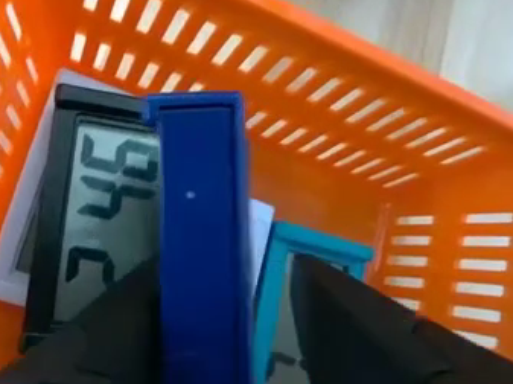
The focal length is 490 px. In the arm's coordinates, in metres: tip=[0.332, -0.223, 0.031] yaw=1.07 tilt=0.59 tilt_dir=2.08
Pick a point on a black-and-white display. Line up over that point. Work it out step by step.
Black-and-white display: at (90, 204)
Where the gripper would land: (179, 268)
Offset right in the image ≈ -0.030 m
Offset up in the image ≈ 0.015 m
Image right, in the arm's axes = (cos(yaw), sin(yaw)) = (cos(1.07), sin(1.07)) = (0.480, 0.877)
Image up, in the arm's axes = (-sin(yaw), cos(yaw)) = (-0.877, 0.480)
Move = offset right × image right + offset up × image up = -0.030 × (0.480, 0.877) + 0.015 × (-0.877, 0.480) = (-0.028, -0.019) m
New position = tip + move = (0.332, -0.223) + (-0.028, -0.019) = (0.304, -0.242) m
Length of the move = √((-0.028)² + (-0.019)²) = 0.034 m
Lined up before moving (within 0.02 m)? 0.034 ≥ 0.02, so no
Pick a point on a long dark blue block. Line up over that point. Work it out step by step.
Long dark blue block: at (203, 258)
Where the gripper would land: (179, 268)
Offset right in the image ≈ -0.019 m, ignoring height (the point only appears right of the landing spot because of the viewpoint)
Offset up in the image ≈ 0.003 m
Image right, in the arm's axes = (cos(yaw), sin(yaw)) = (cos(1.07), sin(1.07)) = (0.480, 0.877)
Image up, in the arm's axes = (-sin(yaw), cos(yaw)) = (-0.877, 0.480)
Move = offset right × image right + offset up × image up = -0.019 × (0.480, 0.877) + 0.003 × (-0.877, 0.480) = (-0.012, -0.015) m
New position = tip + move = (0.332, -0.223) + (-0.012, -0.015) = (0.320, -0.238) m
Length of the move = √((-0.012)² + (-0.015)²) = 0.019 m
Lined up before moving (within 0.02 m)? 0.019 < 0.02, so yes
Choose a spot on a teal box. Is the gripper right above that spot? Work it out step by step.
Teal box: at (271, 310)
Where the gripper would land: (179, 268)
Offset right in the image ≈ 0.020 m
Offset up in the image ≈ -0.011 m
Image right, in the arm's axes = (cos(yaw), sin(yaw)) = (cos(1.07), sin(1.07)) = (0.480, 0.877)
Image up, in the arm's axes = (-sin(yaw), cos(yaw)) = (-0.877, 0.480)
Move = offset right × image right + offset up × image up = 0.020 × (0.480, 0.877) + (-0.011) × (-0.877, 0.480) = (0.019, 0.012) m
New position = tip + move = (0.332, -0.223) + (0.019, 0.012) = (0.351, -0.211) m
Length of the move = √(0.019² + 0.012²) = 0.022 m
Lined up (within 0.02 m)? 0.022 ≥ 0.02, so no
